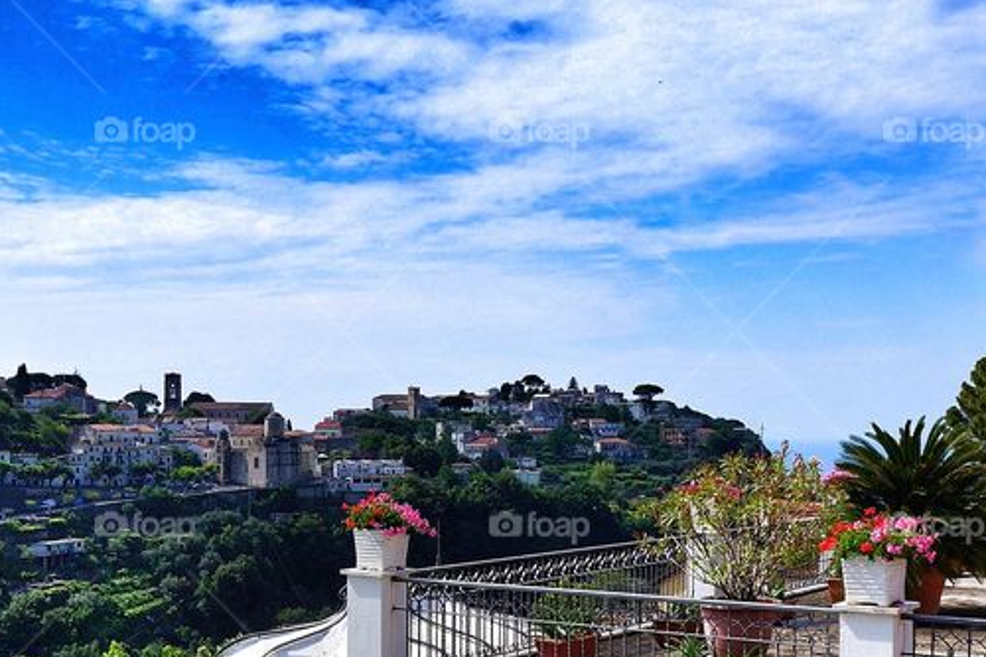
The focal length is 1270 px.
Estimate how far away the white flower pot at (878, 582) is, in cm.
714.5
